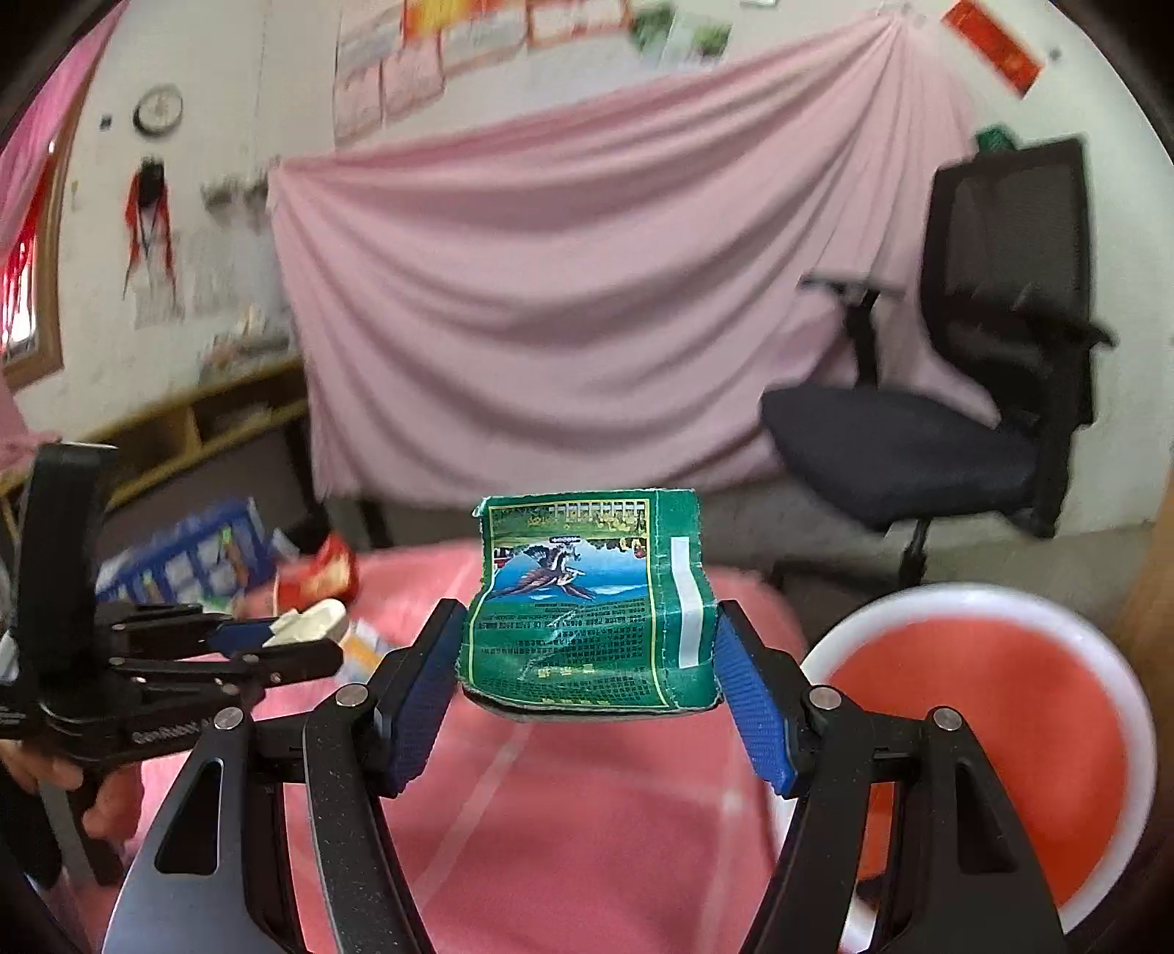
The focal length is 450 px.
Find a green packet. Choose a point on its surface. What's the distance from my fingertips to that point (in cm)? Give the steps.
Where the fingertips would meet: pixel (586, 614), depth: about 12.9 cm
Green packet: pixel (593, 614), depth: about 11.3 cm
Forward = object depth - fingertip depth = 11.3 - 12.9 = -1.6 cm
Right of the fingertips: about 0.2 cm
Down from the fingertips: about -0.4 cm
Straight-line distance = sqrt(forward^2 + right^2 + down^2) = sqrt((-1.6)^2 + 0.2^2 + (-0.4)^2) = 1.7 cm
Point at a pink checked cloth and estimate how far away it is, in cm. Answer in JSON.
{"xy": [536, 836], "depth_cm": 13.6}
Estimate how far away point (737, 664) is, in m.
0.09
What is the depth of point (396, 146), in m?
0.82
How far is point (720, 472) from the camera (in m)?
0.98
